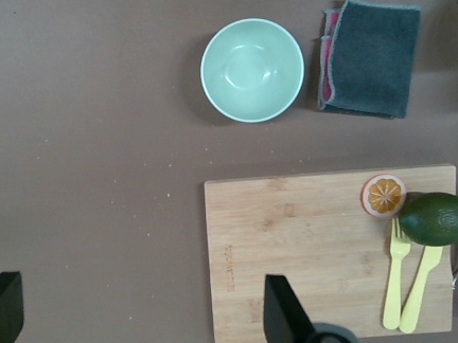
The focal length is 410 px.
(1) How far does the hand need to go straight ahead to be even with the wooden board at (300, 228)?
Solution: 37.0 centimeters
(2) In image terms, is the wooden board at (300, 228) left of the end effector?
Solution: nope
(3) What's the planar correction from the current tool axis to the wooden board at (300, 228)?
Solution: 18.2 centimeters right / 10.8 centimeters down
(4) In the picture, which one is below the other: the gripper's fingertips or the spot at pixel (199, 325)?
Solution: the spot at pixel (199, 325)
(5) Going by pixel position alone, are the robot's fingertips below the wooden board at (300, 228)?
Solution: yep
